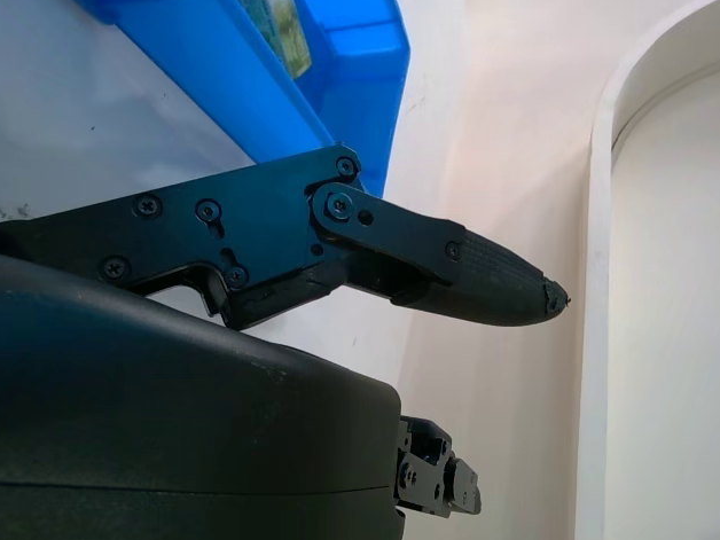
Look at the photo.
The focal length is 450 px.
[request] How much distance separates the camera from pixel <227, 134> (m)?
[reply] 0.263
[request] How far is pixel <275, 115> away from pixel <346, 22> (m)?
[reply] 0.157
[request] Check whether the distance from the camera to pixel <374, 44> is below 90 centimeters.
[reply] yes
